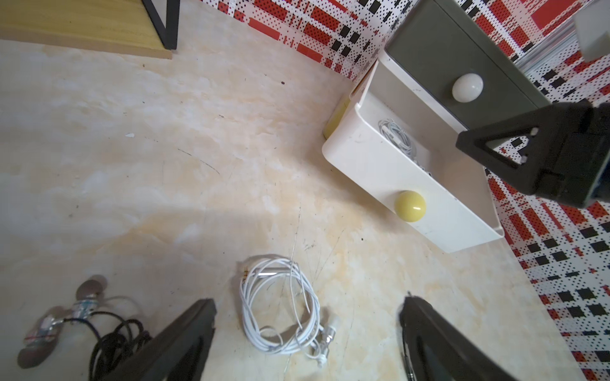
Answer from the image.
Splitting the image down the middle and listing items per half, on which half's list, right or left, does the yellow knob at pixel [410, 205] appear? Right.
If the gripper swept sideways toward the yellow knob at pixel [410, 205], which of its sides, left or right, would the gripper reach last, as seen from the camera? Right.
